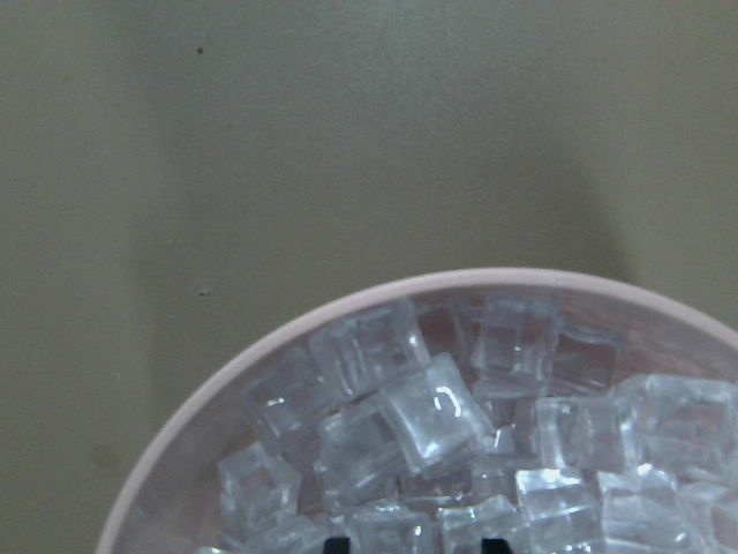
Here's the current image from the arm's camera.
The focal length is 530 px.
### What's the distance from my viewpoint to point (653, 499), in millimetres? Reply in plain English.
Looks like 154 mm.

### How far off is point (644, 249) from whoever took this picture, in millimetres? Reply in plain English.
Estimated at 216 mm.

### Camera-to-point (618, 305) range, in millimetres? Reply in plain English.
Looks like 129 mm.

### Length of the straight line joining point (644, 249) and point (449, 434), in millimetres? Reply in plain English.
Around 120 mm, point to point.

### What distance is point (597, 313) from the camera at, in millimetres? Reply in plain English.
Roughly 147 mm from the viewpoint.

